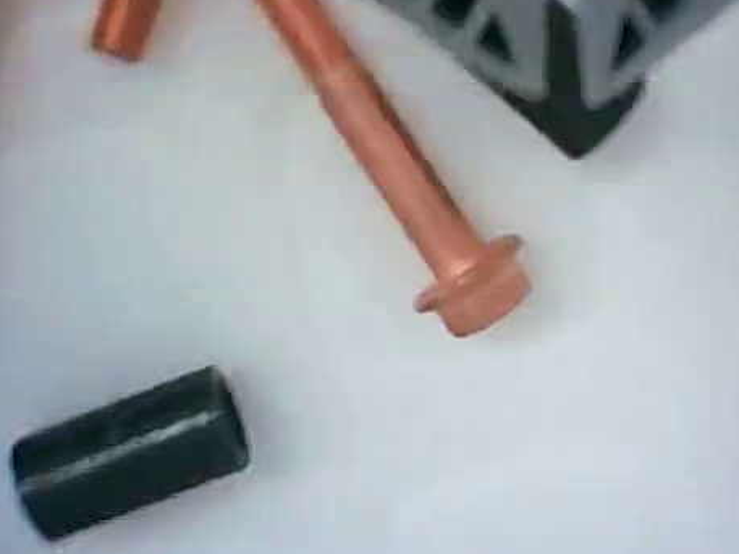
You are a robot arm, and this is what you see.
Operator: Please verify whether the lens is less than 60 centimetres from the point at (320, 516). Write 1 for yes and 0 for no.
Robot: 1
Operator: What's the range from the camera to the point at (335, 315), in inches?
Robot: Looks like 10.0 inches.
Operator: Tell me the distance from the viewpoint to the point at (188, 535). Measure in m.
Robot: About 0.248 metres from the camera.
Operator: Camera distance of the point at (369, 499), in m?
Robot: I'd estimate 0.247 metres.
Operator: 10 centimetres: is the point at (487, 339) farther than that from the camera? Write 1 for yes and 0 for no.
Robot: 1
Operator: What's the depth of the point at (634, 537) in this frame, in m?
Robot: The camera is 0.241 metres from the point at (634, 537).
